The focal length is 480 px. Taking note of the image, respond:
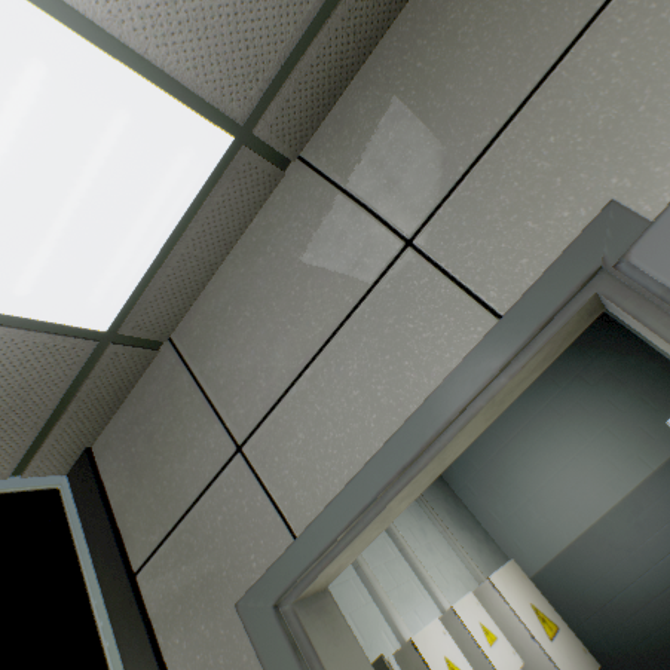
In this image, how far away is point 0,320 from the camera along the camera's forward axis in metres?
1.71

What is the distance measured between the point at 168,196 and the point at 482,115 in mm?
1116

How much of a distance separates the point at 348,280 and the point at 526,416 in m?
3.78

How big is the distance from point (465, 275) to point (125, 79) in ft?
3.82

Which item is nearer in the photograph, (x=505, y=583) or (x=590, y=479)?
(x=505, y=583)

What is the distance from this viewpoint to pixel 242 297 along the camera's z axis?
1.96m

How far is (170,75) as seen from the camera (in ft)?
4.75

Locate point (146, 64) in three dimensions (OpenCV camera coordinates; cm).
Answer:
(-56, -81, 141)

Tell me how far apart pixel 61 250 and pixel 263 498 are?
1111 mm

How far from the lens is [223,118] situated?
1647mm

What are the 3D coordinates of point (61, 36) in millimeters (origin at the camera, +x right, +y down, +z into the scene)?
(-720, -791, 1243)

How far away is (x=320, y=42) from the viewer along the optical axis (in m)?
1.63

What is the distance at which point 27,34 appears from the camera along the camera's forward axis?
1.20 meters

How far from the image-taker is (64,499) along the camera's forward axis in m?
2.36

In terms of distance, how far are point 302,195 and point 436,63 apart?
2.20 feet

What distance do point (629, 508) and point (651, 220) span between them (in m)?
3.94

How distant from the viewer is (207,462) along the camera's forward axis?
6.31 ft

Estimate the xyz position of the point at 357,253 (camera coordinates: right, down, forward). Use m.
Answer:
(0.08, -0.29, 1.66)

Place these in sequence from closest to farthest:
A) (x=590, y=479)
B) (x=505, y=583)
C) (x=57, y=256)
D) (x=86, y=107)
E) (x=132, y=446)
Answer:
1. (x=86, y=107)
2. (x=57, y=256)
3. (x=132, y=446)
4. (x=505, y=583)
5. (x=590, y=479)

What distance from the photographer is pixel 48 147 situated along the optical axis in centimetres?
141

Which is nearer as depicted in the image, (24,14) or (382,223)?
(24,14)

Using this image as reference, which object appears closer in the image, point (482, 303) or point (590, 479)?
point (482, 303)

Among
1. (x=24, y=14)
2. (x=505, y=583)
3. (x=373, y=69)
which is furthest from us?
(x=505, y=583)
